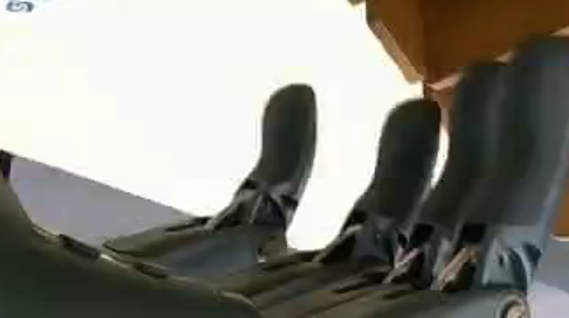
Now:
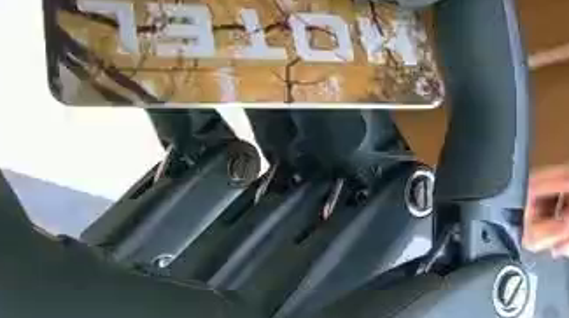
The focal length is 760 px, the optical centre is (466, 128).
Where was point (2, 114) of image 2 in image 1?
[112, 135]
